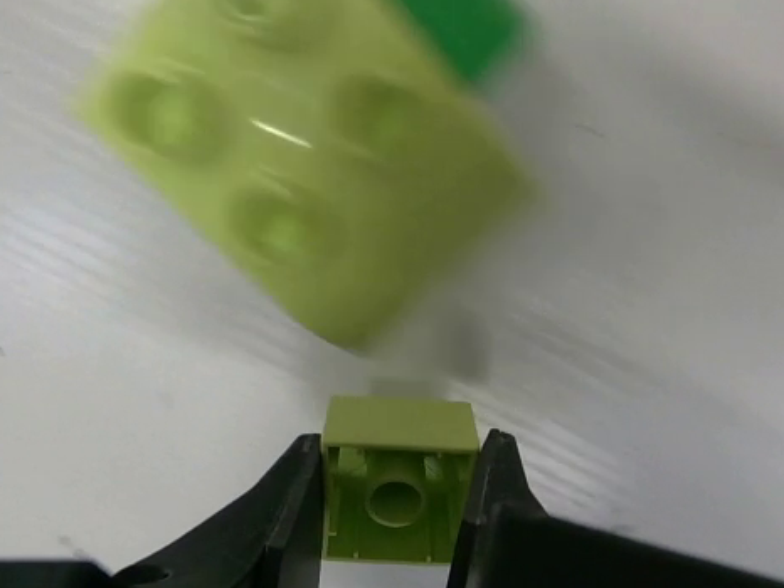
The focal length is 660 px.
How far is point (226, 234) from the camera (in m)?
0.073
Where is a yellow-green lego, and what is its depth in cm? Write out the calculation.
Position in the image: (401, 456)
Edges: (394, 562), (403, 399)
Apparent span = √((403 − 394)² + (562 − 399)²) = 163 px
Actual span ≈ 3.6 cm
Distance from the camera = focal length × actual span ÷ apparent span = 660 × 3.6 ÷ 163 = 14.6 cm
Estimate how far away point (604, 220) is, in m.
0.148
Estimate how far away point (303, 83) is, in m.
0.066
